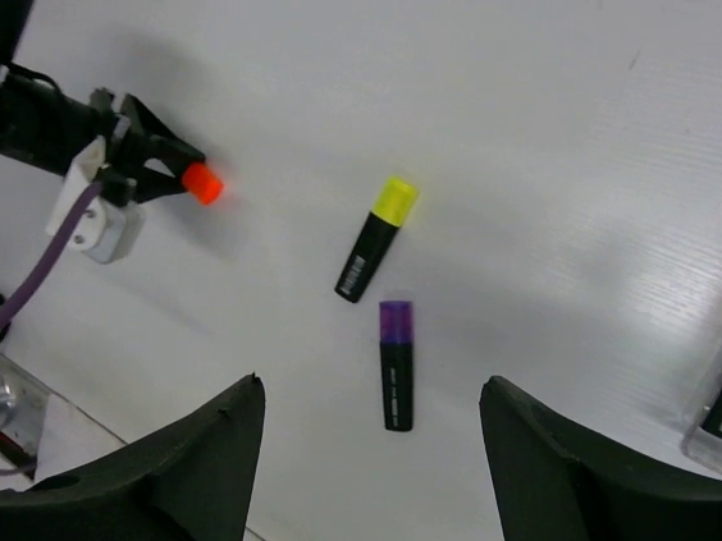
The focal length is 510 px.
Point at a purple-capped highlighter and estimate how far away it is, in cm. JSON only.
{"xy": [396, 312], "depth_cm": 39.5}
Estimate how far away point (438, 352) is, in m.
0.398
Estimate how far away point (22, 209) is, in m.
0.583
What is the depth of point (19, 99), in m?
0.333
